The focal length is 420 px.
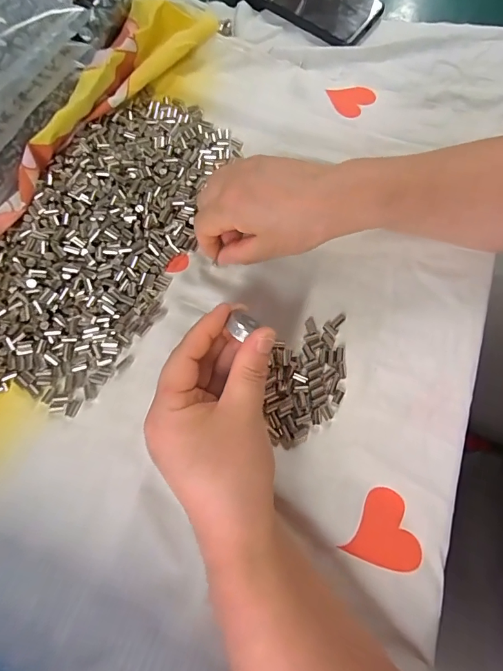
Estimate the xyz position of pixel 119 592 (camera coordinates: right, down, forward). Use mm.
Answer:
(-74, 141, 284)

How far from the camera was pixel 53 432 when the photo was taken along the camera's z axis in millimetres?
308

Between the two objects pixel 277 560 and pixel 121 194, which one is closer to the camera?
pixel 277 560

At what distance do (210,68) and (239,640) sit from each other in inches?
16.81

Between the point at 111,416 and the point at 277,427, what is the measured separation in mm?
113

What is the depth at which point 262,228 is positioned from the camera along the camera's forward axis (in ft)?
0.887

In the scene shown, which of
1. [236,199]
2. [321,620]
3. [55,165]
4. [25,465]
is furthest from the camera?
[55,165]

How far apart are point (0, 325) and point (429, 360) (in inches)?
12.09

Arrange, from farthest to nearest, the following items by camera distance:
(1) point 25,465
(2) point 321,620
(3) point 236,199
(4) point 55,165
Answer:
(4) point 55,165
(1) point 25,465
(3) point 236,199
(2) point 321,620

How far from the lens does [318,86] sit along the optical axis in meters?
0.364

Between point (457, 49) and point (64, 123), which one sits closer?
point (64, 123)

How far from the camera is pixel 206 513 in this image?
9.21 inches

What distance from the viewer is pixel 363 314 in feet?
1.020

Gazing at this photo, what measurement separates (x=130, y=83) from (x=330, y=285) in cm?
25.4

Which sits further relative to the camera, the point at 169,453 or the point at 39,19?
the point at 39,19

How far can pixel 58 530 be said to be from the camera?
0.292 meters

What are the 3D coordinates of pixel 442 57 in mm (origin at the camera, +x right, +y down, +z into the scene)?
(195, -286, 362)

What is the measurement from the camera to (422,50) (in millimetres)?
362

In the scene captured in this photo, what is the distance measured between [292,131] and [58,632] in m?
0.385

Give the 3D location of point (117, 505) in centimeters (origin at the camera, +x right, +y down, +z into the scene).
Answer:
(-8.1, 9.8, 29.2)

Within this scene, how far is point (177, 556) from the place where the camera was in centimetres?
28.5

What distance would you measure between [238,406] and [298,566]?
84mm

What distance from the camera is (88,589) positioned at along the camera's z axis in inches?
11.22
